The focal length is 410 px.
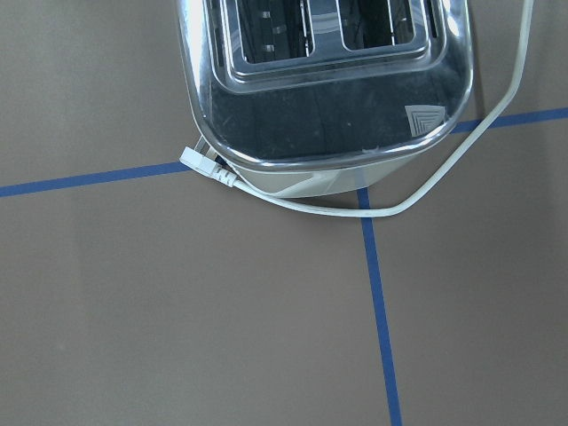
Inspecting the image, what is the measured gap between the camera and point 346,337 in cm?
39.1

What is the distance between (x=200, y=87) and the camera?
0.220 meters

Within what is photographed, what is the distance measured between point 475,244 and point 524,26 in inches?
8.31

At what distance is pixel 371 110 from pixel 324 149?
32mm

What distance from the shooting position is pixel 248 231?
400 mm

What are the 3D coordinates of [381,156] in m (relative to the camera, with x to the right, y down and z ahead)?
(0.051, -0.031, 0.217)

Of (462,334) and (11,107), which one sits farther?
(11,107)

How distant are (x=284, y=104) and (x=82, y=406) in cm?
36.2

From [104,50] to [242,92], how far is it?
0.898 feet

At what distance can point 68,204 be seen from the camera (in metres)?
0.409

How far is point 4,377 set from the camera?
40.2cm

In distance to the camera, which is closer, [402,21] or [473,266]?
[402,21]

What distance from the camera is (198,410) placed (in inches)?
15.49

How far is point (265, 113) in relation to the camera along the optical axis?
0.708ft

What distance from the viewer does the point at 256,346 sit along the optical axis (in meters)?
0.394

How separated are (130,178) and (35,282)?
13.8 centimetres

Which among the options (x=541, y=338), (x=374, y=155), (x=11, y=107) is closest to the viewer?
(x=374, y=155)

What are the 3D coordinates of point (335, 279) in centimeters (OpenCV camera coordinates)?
(5.0, 6.2, 39.5)

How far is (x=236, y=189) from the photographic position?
0.403 meters

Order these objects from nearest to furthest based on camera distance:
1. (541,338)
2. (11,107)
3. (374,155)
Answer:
(374,155), (541,338), (11,107)

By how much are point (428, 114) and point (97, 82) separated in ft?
1.115

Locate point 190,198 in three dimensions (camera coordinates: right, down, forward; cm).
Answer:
(-9.2, -1.6, 40.4)
